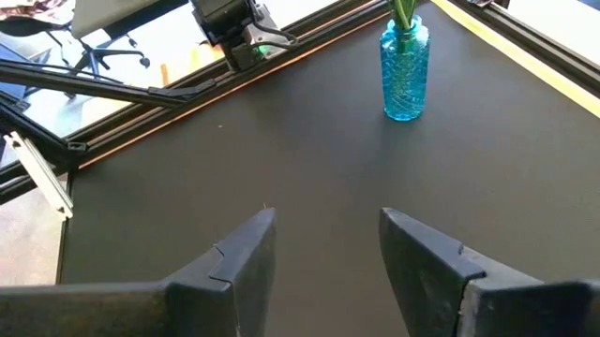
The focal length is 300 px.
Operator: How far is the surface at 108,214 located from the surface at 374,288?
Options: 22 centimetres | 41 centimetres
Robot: 41 centimetres
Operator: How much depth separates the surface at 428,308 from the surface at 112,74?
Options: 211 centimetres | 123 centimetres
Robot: 211 centimetres
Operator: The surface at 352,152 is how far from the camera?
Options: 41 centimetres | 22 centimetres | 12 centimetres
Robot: 41 centimetres
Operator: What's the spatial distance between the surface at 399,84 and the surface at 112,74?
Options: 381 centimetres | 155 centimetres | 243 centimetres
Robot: 243 centimetres
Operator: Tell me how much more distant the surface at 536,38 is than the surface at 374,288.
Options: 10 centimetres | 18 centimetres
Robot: 10 centimetres
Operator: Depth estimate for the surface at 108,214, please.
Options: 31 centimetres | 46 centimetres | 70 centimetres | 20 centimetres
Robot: 46 centimetres
